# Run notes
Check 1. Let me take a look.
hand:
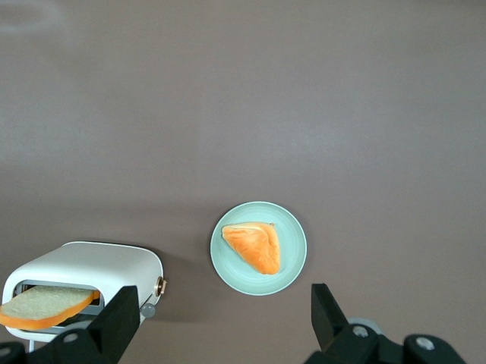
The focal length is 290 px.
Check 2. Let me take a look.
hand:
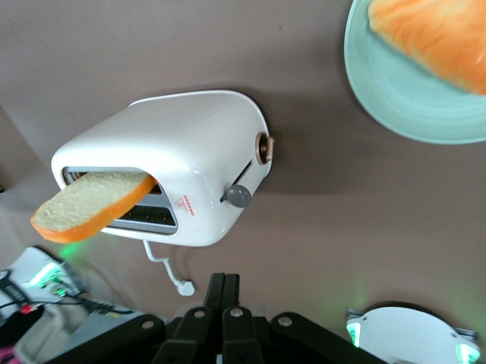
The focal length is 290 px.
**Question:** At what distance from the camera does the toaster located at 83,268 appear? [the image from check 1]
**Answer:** 49.0cm.

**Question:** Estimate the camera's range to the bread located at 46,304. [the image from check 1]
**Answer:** 44.0cm.

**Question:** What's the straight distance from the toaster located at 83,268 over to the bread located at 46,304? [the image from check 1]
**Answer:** 7.0cm.

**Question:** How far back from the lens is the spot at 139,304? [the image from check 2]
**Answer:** 93.4cm.

